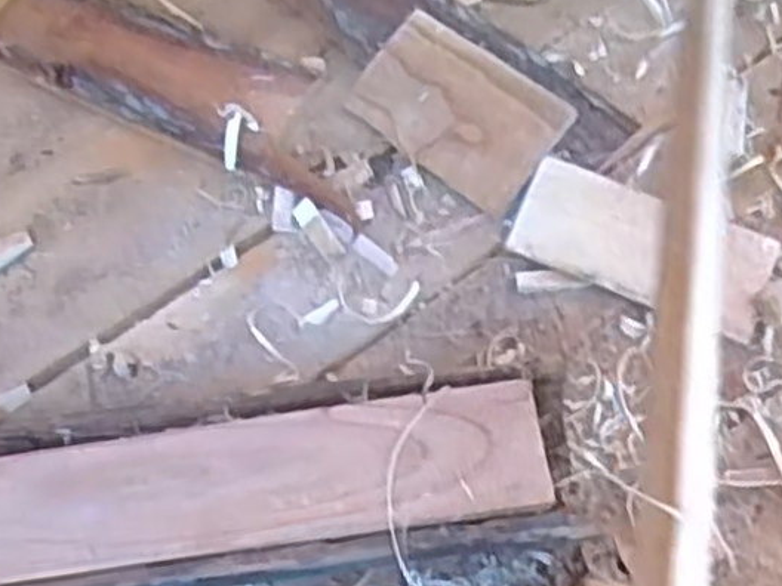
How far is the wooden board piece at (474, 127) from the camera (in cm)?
60.1
